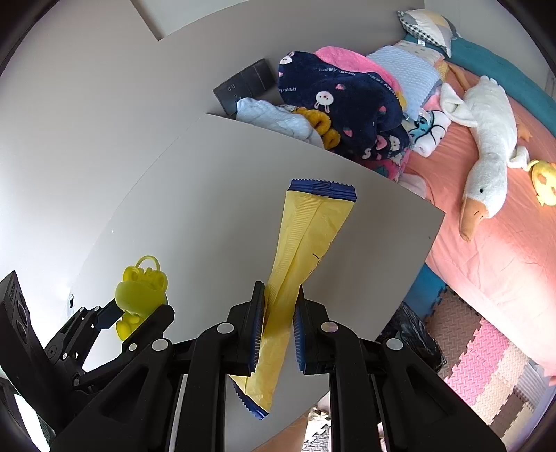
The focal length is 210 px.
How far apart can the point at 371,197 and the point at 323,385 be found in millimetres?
200

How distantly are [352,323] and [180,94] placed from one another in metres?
0.496

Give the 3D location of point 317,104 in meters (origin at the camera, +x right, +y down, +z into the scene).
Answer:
(0.084, -0.274, 0.389)

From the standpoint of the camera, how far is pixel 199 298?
0.230 meters

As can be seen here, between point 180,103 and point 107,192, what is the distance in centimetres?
24.5

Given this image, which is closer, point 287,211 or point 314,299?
point 287,211

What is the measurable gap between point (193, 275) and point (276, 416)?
0.614 feet

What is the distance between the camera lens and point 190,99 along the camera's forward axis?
14.56 inches

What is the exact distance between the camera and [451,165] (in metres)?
0.464

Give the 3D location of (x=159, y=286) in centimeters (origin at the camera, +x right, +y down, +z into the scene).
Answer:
(-9.8, 4.4, 15.4)

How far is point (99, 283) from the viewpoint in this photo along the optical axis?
0.991ft

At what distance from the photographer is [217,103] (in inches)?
16.60

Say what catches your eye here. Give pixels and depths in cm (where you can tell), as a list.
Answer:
- black bag [413, 333]: 59.9 cm
- navy rabbit blanket [347, 104]: 34.4 cm
- white goose plush [486, 139]
- orange sheet [486, 250]

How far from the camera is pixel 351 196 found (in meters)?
0.117

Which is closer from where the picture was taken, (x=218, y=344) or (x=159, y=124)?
(x=218, y=344)

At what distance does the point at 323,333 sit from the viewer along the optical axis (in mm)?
73

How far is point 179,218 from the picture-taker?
0.962ft

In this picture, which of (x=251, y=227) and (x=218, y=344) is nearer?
(x=218, y=344)
